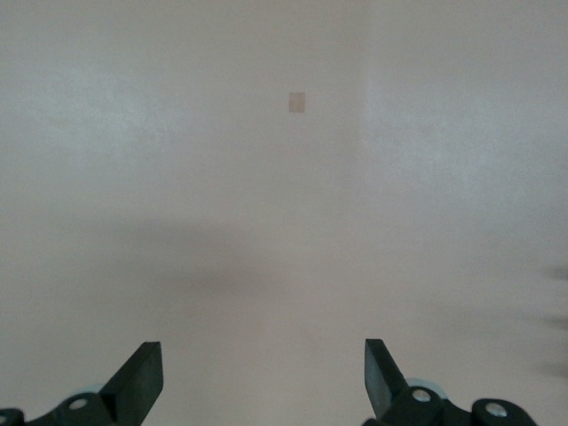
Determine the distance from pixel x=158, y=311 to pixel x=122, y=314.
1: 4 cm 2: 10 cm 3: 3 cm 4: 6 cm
4
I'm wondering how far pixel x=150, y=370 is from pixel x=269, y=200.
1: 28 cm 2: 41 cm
2
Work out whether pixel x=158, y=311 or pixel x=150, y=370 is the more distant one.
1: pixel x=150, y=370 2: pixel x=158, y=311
2
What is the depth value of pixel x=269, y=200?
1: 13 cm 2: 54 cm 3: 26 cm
2
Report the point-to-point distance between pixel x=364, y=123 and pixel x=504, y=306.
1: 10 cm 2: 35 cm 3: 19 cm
2
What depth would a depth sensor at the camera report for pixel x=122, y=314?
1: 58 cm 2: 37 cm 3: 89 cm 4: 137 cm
1
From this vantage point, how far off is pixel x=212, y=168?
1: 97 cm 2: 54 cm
2
